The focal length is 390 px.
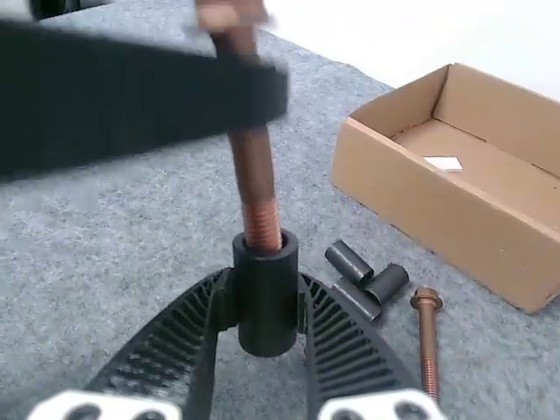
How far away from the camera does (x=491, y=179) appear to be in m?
0.381

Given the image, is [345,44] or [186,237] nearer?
[186,237]

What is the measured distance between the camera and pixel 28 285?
0.865ft

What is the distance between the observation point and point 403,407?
0.075 metres

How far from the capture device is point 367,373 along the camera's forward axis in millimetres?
86

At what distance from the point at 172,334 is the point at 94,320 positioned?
18.6 cm

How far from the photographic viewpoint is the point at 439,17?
1.460 ft

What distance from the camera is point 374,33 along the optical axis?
50.5cm

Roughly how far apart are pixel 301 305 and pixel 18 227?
272 mm

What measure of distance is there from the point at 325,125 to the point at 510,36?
0.209 m

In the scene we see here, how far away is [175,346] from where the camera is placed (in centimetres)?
9.2

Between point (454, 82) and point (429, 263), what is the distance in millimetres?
222

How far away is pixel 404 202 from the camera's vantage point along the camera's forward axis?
308 millimetres

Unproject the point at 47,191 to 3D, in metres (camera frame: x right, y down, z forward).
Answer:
(-0.198, -0.016, 0.325)

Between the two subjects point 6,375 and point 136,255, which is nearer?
point 6,375

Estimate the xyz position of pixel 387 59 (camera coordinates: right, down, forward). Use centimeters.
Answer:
(12.7, -19.5, 50.9)

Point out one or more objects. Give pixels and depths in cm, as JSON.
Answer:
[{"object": "black cylindrical sleeve", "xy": [264, 293], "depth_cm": 11.8}]

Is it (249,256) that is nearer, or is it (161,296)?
(249,256)
